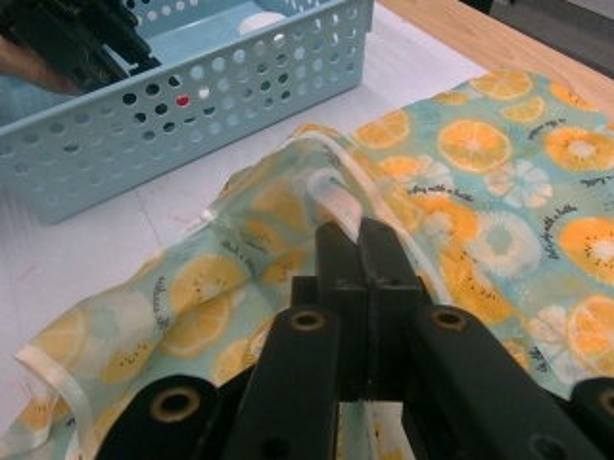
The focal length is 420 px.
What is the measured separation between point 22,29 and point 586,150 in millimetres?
364

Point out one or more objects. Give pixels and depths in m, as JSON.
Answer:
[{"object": "basket", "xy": [146, 135], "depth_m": 0.280}, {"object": "bag", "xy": [530, 192], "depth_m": 0.268}]

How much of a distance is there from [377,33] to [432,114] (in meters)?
0.136

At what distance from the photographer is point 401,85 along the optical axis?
35.1cm

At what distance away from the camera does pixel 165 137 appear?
285mm

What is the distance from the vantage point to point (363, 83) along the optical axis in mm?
356

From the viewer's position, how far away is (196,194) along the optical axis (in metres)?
0.297

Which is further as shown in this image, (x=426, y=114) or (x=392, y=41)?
(x=392, y=41)

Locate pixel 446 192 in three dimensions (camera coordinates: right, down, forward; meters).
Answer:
(0.093, -0.025, 0.276)

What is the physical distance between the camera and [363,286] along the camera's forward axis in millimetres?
83

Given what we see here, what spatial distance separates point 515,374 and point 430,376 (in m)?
0.012

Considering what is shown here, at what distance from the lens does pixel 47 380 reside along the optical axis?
0.597ft

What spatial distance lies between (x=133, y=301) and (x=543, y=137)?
28.7 cm

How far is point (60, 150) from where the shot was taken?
0.252m

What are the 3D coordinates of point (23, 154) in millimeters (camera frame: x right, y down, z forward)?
(-163, -44, 241)

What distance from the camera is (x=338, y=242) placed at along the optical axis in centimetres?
11.0

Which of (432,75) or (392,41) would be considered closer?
(432,75)

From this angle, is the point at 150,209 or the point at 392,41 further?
the point at 392,41
